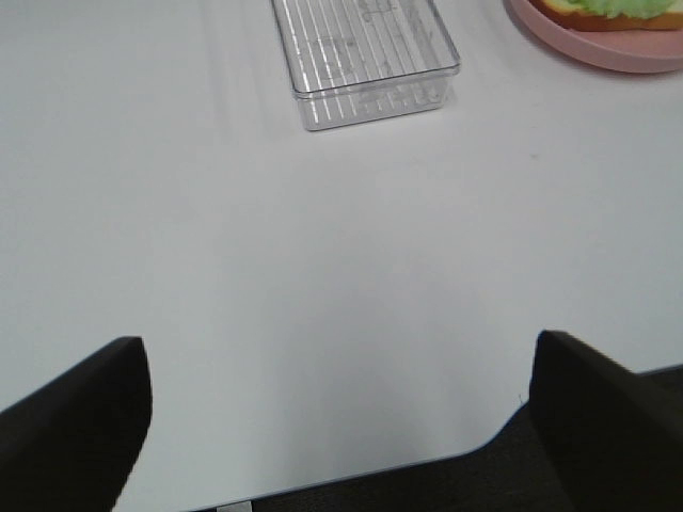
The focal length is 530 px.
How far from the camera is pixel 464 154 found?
424 mm

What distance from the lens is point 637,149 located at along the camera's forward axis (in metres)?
0.424

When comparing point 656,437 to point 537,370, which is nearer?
point 656,437

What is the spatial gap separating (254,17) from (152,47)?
9.9 cm

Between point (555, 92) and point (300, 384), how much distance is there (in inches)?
12.79

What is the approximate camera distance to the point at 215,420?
1.067ft

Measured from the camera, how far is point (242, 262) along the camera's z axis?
0.378 metres

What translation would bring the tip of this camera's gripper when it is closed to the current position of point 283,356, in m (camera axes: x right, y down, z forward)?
(-0.037, 0.049, 0.223)

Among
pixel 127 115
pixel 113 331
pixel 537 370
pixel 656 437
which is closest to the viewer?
pixel 656 437

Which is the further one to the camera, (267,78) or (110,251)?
(267,78)

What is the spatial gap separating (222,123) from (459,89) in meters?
0.205

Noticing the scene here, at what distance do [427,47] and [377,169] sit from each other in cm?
12.7

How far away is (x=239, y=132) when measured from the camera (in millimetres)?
436

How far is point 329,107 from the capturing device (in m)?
0.422

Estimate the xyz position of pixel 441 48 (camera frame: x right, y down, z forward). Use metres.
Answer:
(0.083, -0.150, 0.430)

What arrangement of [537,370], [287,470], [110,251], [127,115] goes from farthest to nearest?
[127,115] → [110,251] → [287,470] → [537,370]

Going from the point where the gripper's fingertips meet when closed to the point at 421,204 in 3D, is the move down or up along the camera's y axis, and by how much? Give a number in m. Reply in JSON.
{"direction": "up", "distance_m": 0.054}

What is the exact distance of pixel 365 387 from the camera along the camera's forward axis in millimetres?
334

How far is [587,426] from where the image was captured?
0.098 meters

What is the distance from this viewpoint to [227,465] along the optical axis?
31.3cm

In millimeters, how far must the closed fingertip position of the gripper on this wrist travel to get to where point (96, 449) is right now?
51

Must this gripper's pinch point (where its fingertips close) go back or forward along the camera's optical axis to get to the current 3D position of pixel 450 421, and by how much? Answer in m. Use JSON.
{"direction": "forward", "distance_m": 0.202}

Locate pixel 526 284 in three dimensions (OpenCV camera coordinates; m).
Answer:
(0.130, 0.036, 0.368)

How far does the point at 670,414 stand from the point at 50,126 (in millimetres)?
475

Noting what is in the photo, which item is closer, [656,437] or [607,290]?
[656,437]

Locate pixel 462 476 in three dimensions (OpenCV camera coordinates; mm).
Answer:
(73, 145, 316)

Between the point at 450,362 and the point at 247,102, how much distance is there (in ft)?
0.886
